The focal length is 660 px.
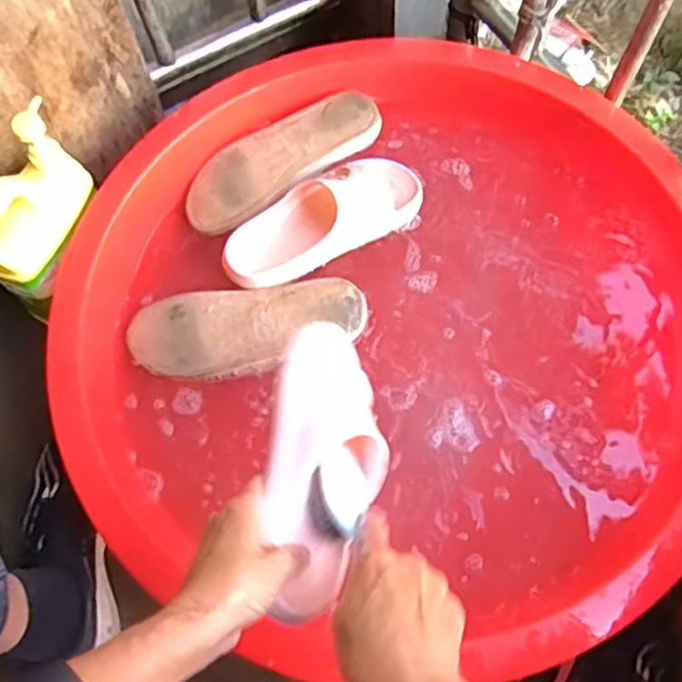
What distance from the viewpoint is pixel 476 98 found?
0.802m

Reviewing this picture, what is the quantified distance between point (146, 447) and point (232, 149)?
359 mm

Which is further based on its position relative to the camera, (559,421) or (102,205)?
(102,205)

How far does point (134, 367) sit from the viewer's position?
0.709 m

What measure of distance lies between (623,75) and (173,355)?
0.568 meters

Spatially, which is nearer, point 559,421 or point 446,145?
point 559,421

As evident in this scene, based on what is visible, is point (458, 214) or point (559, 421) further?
point (458, 214)

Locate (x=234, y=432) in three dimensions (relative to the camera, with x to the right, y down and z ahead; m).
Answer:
(-0.108, 0.093, 0.674)

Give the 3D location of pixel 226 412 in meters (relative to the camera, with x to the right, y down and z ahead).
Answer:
(-0.118, 0.073, 0.680)

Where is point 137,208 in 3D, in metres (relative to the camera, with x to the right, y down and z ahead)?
(-0.229, -0.149, 0.746)

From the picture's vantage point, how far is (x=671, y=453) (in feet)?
2.072

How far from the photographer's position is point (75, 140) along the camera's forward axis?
790mm

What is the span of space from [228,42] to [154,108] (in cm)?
13.8

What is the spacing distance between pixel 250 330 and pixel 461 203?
0.285 m

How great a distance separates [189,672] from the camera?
0.374 m

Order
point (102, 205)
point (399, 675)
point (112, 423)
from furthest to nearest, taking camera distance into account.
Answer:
point (102, 205)
point (112, 423)
point (399, 675)

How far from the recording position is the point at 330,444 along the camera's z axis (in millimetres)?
493

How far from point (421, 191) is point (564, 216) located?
0.164 metres

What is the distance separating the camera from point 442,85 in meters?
0.812

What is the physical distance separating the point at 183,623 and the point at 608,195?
0.626 m

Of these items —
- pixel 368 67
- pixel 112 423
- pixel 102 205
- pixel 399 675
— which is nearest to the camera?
pixel 399 675

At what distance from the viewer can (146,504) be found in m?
0.651

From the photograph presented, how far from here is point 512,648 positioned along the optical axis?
534 millimetres
